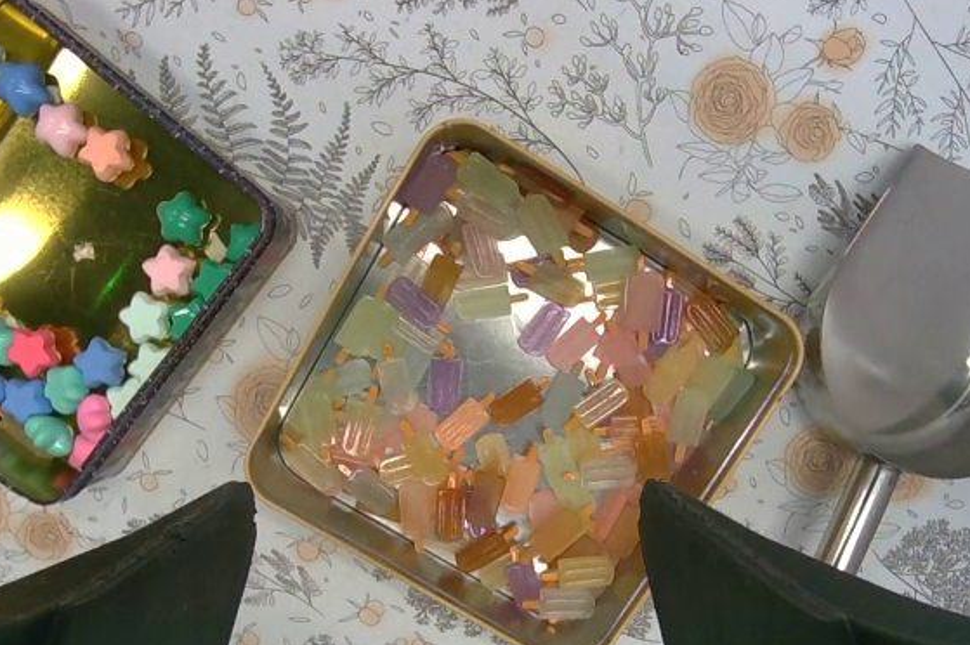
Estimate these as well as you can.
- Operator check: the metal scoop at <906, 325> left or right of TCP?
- Right.
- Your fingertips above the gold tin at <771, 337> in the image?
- No.
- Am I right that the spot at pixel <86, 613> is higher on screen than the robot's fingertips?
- No.
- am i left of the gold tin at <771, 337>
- Yes.
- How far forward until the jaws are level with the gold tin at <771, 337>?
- About 138 mm.
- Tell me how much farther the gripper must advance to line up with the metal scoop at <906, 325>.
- About 158 mm.
